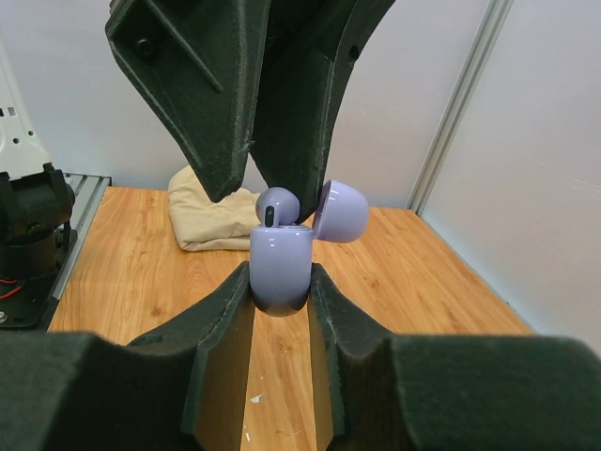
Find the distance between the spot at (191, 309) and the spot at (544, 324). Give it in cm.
71.1 cm.
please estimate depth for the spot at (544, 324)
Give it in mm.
622 mm.
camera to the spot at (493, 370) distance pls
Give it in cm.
3.2 cm.
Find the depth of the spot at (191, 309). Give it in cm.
9.5 cm.
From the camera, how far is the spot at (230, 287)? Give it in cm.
11.3 cm.
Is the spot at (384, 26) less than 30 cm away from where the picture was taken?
No.
